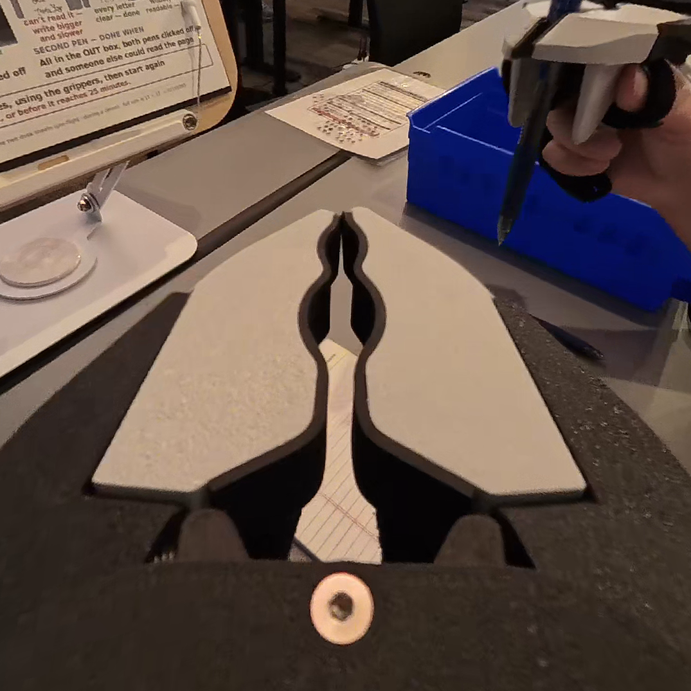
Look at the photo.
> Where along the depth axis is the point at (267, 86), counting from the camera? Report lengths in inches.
approx. 95.5 inches
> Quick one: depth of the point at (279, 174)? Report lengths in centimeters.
approx. 57.5 centimeters
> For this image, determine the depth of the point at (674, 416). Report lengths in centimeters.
approx. 39.3 centimeters
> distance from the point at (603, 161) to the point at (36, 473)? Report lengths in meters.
approx. 0.302 meters
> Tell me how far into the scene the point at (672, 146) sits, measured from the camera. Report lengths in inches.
approx. 10.5 inches
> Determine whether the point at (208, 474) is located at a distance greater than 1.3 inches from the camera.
yes
